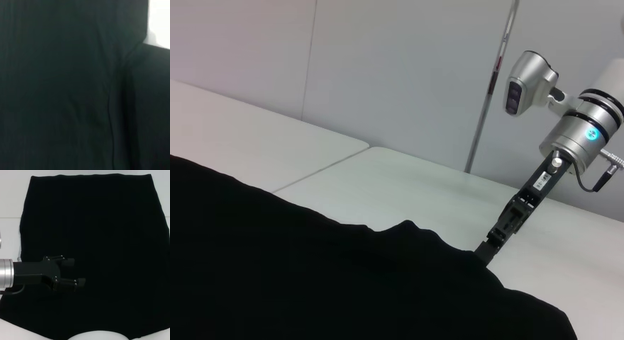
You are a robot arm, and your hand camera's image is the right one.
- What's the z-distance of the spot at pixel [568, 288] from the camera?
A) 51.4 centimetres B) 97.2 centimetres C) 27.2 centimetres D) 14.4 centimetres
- A
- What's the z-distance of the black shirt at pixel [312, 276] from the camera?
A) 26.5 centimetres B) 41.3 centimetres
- B
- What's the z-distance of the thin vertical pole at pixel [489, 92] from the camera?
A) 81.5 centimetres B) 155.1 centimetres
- A
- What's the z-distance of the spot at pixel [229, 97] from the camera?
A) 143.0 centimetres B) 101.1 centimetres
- B
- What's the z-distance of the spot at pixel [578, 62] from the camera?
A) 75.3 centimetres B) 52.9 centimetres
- A
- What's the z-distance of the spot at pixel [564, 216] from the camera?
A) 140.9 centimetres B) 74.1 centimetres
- B
